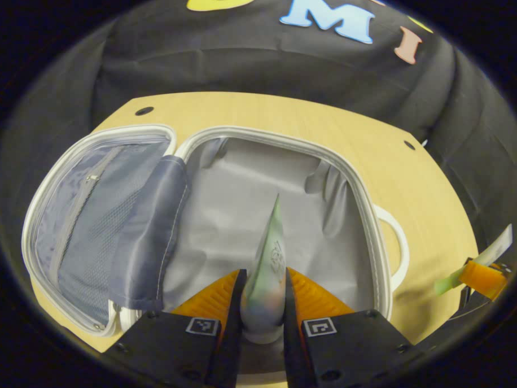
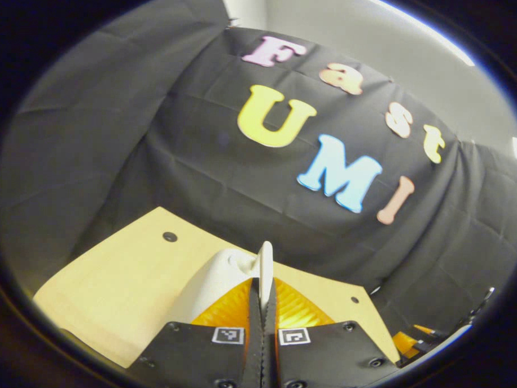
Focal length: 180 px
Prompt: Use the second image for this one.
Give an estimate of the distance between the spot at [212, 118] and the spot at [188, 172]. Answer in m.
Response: about 0.373 meters

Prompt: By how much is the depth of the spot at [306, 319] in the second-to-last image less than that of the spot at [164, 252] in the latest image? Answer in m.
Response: 0.508 meters

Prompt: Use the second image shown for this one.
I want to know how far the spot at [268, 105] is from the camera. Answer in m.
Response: about 0.858 meters

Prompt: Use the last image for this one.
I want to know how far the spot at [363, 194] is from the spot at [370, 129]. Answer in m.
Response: about 0.440 meters

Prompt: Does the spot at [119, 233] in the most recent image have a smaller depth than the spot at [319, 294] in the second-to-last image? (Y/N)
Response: N

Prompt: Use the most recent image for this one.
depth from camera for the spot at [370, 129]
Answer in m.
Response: about 0.833 meters

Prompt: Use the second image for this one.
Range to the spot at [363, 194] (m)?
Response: about 0.908 meters

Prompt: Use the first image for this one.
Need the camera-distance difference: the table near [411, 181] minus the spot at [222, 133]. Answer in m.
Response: about 0.136 meters

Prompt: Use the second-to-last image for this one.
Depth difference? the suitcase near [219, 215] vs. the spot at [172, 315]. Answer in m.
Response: about 0.181 meters

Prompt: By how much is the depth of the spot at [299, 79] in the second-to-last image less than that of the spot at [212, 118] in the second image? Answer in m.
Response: 0.266 meters

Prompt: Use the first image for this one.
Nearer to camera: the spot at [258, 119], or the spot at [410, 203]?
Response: the spot at [410, 203]

